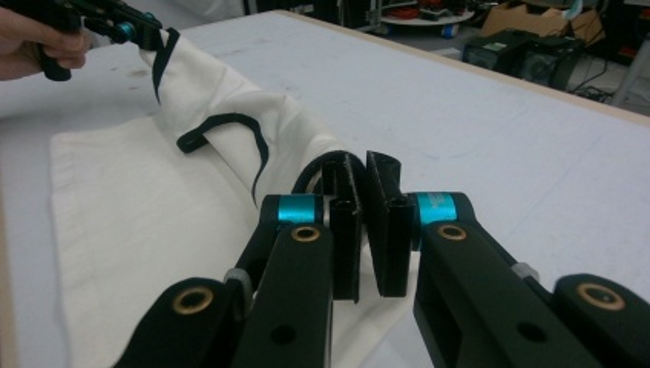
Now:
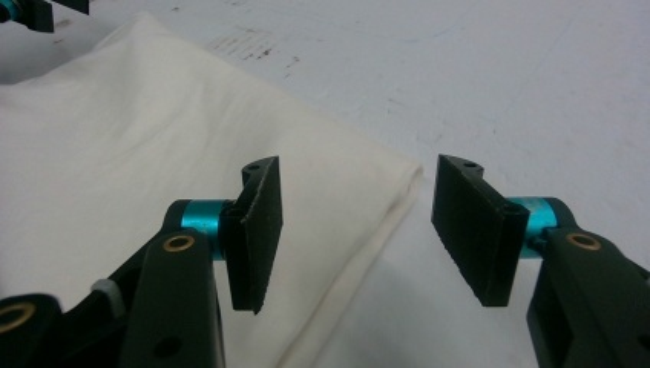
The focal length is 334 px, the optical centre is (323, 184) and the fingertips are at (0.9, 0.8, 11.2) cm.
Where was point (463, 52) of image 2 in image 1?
[477, 176]
